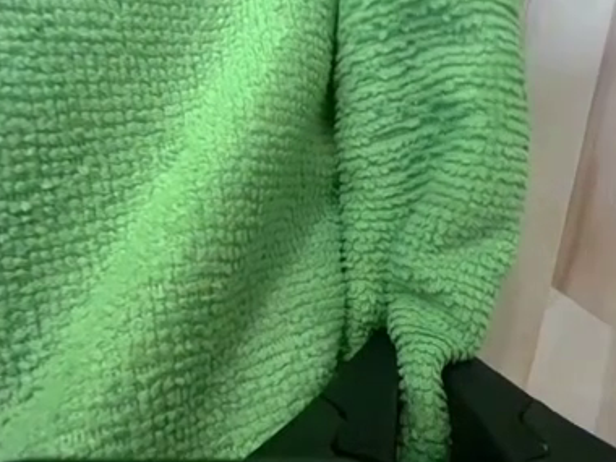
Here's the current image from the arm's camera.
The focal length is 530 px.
Q1. Are my fingertips within 3 centimetres of the lime towel at 140,198? Return a boolean.
A1. False

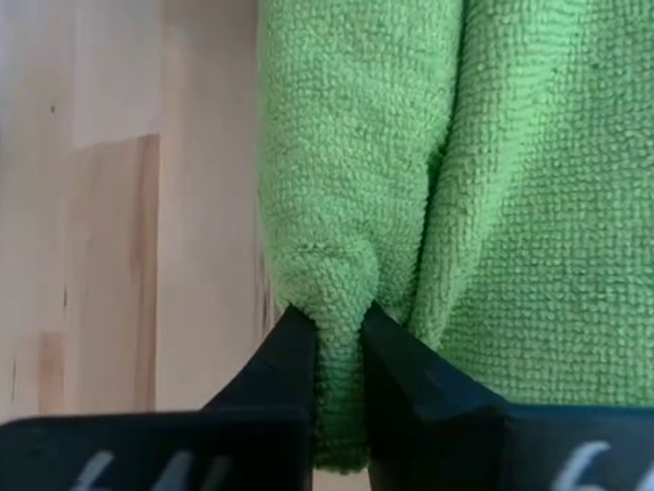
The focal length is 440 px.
Q2. Are my fingertips within 2.6 centimetres of the towel at 334,278? Return a boolean.
A2. True

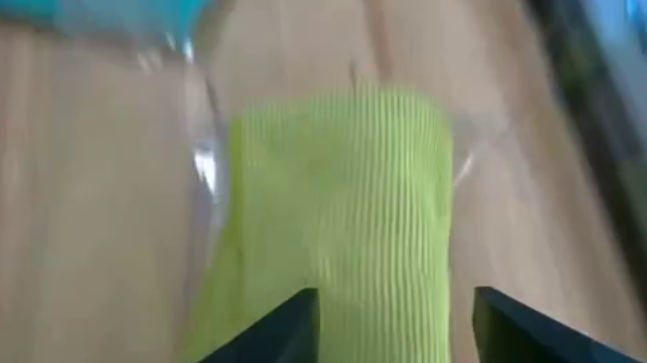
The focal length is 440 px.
Q3. Are my fingertips within 5.3 centimetres of the rolled green towel at 340,231? Return a boolean.
A3. True

